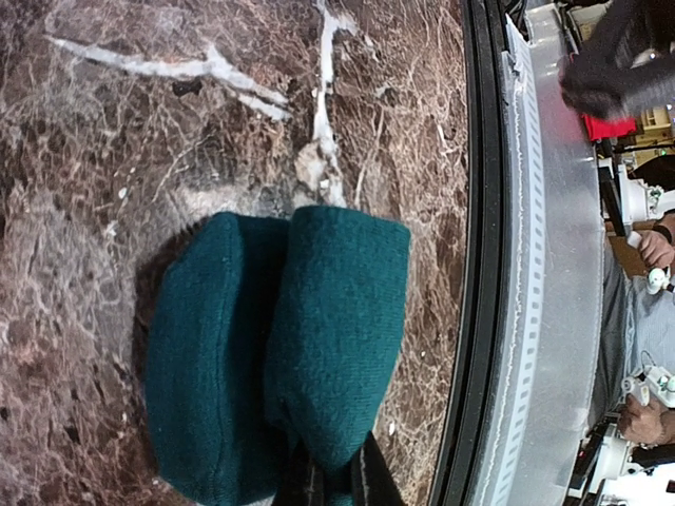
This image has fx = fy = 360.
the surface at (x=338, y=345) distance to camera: 7 centimetres.
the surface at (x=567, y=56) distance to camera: 46 centimetres.
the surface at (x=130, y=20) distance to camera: 7 centimetres.
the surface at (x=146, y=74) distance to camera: 8 centimetres.
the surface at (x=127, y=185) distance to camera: 7 centimetres.
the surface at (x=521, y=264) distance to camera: 21 centimetres.
